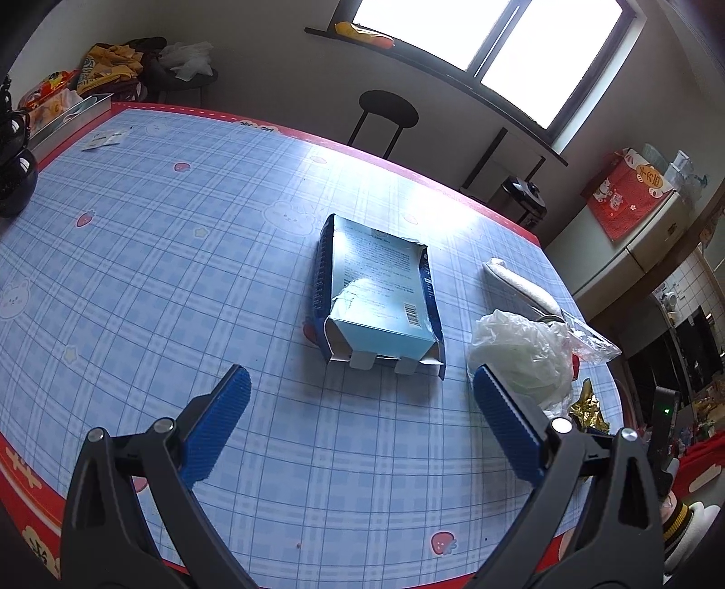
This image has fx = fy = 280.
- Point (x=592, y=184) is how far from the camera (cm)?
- approximately 126.2 cm
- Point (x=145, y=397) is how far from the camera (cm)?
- approximately 15.4 cm
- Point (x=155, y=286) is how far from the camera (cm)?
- approximately 20.8 cm
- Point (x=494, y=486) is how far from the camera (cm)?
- approximately 21.0 cm
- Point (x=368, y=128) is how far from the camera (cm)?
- approximately 115.1 cm
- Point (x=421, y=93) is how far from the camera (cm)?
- approximately 100.8 cm
